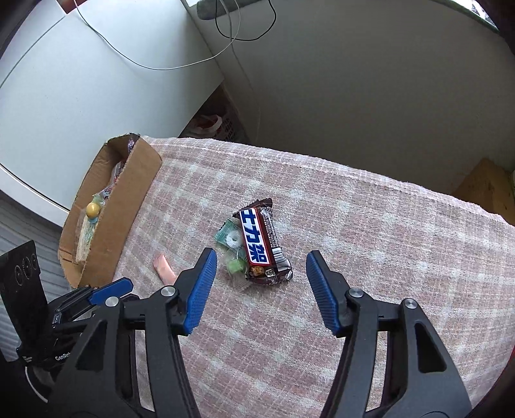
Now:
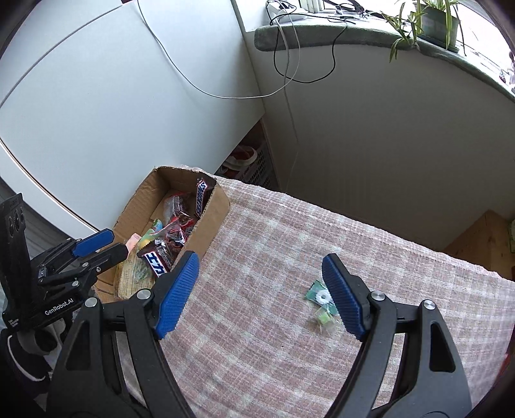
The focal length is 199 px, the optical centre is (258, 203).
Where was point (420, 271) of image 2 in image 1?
[374, 205]
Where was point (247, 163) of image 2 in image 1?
[212, 129]
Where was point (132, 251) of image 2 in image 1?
[85, 217]
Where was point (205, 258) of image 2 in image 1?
[139, 212]
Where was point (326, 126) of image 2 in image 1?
[282, 79]
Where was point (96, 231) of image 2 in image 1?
[62, 208]
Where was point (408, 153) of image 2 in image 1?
[376, 94]
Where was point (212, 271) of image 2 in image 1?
[142, 224]
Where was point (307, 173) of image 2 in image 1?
[277, 133]
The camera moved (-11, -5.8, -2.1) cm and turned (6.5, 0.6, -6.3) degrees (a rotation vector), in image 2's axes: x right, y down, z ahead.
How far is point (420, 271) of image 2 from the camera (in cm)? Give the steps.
In image 1: (374, 205)
Lens distortion: too large to triangulate
Estimated depth ≈ 18.9 cm
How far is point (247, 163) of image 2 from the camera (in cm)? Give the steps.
In image 1: (212, 129)
Lens distortion: too large to triangulate
Estimated depth ≈ 71.6 cm
